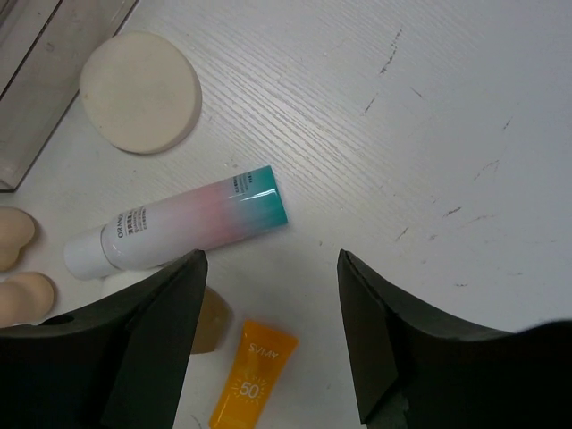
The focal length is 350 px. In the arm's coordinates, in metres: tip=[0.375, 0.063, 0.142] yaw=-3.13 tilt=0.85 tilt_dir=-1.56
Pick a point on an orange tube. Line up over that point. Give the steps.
Orange tube: pixel (264, 350)
Where the gripper would land: (277, 234)
Gap right in the picture: about -0.008 m
Gap up in the picture: about -0.091 m
Picture right, in the arm's axes = (cos(yaw), sin(yaw)) = (cos(-3.13), sin(-3.13)) = (-1.000, -0.012)
Picture up, in the arm's axes = (-sin(yaw), cos(yaw)) = (0.012, -1.000)
Move = gap right * picture right + gap up * picture up = -0.008 * (-1.000, -0.012) + (-0.091) * (0.012, -1.000) = (0.007, 0.091) m
Target = tip + move = (0.375, 0.063) + (0.007, 0.091) = (0.382, 0.154) m
Length of the move = sqrt(0.007^2 + 0.091^2) = 0.091 m
Already lined up (within 0.02 m)? 0.091 >= 0.02, so no
